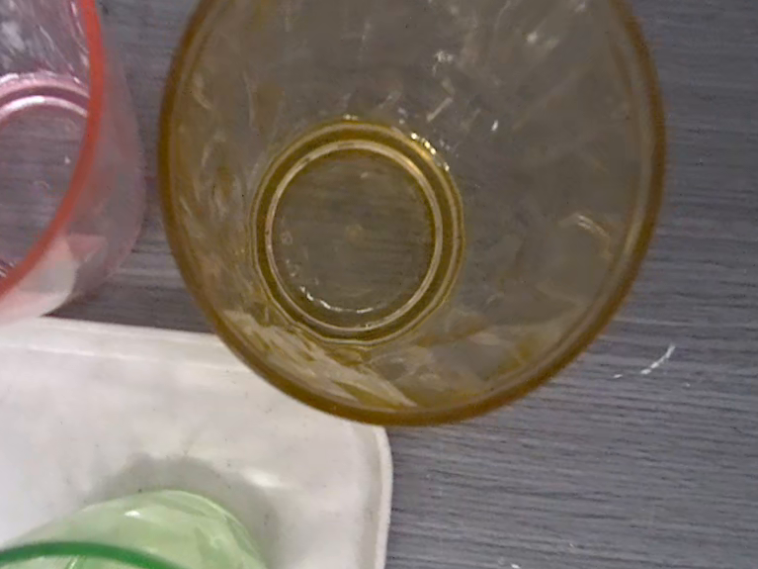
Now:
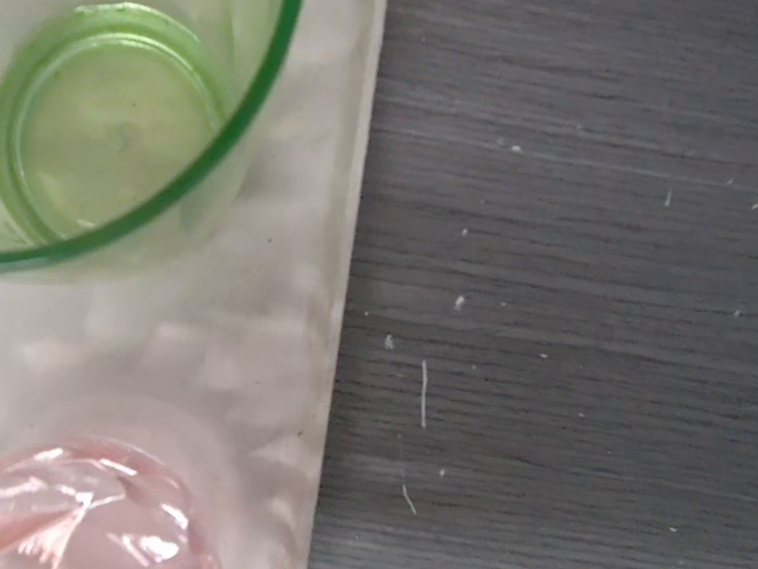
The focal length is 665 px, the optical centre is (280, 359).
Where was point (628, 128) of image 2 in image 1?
[617, 542]
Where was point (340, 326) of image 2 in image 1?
out of view
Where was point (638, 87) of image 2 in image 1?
[626, 506]
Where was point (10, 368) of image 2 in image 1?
out of view
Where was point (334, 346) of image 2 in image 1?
out of view
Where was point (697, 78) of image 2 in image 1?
[679, 494]
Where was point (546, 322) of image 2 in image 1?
out of view
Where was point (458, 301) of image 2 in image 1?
out of view
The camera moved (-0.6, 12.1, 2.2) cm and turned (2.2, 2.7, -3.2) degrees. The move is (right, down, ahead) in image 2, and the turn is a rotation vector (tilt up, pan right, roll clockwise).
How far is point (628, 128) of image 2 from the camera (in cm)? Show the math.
In image 1: (617, 542)
Lens distortion: small, but non-square pixels can throw off triangulation
Depth ≈ 17.7 cm
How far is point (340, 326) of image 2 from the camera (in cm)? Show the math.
In image 1: out of view, so can't triangulate
Depth ≈ 17.0 cm
